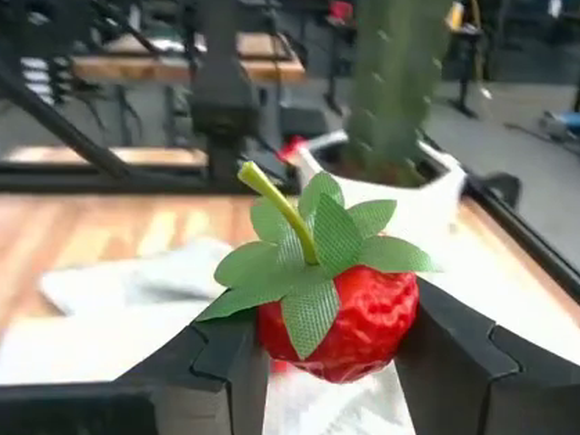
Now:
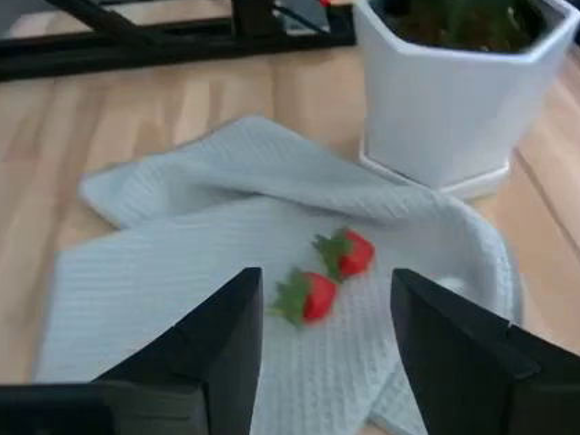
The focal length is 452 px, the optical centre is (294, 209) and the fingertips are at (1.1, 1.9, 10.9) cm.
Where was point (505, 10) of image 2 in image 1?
[408, 163]
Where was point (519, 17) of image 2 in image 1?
[423, 172]
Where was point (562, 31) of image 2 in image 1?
[447, 178]
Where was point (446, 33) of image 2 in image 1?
[364, 173]
